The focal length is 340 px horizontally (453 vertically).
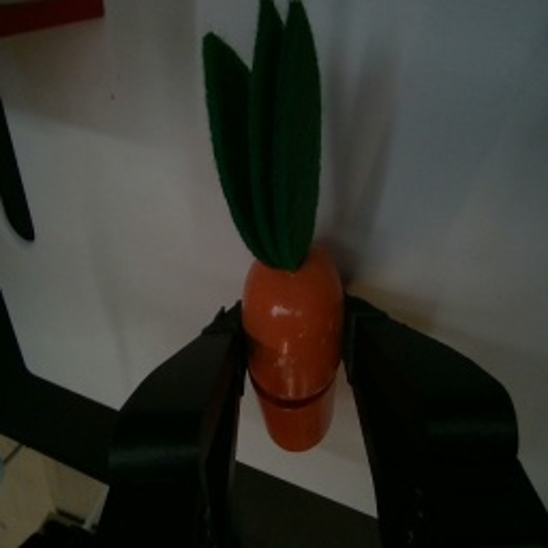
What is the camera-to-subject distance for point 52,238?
0.738 ft

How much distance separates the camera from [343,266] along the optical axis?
0.535 feet

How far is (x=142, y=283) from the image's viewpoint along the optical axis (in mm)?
214

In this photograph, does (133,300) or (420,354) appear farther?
(133,300)

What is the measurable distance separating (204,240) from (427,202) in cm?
11.2

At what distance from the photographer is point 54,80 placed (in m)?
0.174

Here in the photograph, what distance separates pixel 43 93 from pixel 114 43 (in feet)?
0.183

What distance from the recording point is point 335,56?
129 mm

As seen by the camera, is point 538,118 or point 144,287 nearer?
point 538,118

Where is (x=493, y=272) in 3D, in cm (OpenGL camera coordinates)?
(9.5, 0.1, -14.3)

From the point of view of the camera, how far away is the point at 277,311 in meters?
0.116

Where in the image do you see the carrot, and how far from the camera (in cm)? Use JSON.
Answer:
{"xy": [292, 345], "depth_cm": 11.7}

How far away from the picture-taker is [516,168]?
124 millimetres

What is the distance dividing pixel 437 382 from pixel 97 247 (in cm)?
20.6

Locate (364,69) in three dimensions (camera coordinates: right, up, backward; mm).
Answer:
(35, 59, -127)

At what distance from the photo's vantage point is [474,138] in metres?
0.124

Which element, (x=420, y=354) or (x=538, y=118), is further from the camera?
(x=538, y=118)

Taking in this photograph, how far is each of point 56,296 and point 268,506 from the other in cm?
20.5
